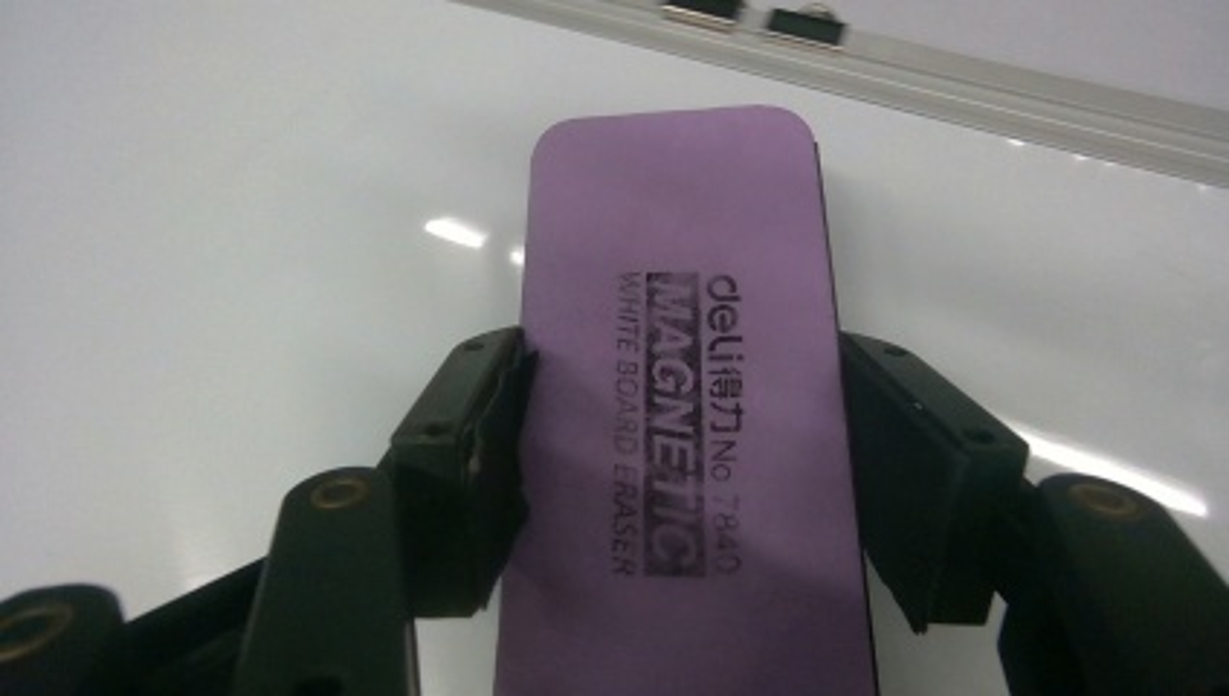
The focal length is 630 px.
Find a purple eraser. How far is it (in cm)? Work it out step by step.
Location: (685, 587)
Endpoints: (531, 401), (842, 401)
Span in the image = 842 - 531 = 311 px
True span ≈ 4.1 cm
Distance from the camera = focal length · true span / span in the image = 630 · 4.1 / 311 = 8.3 cm
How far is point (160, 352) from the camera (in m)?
0.142
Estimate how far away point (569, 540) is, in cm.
8.0
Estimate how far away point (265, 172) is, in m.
0.155
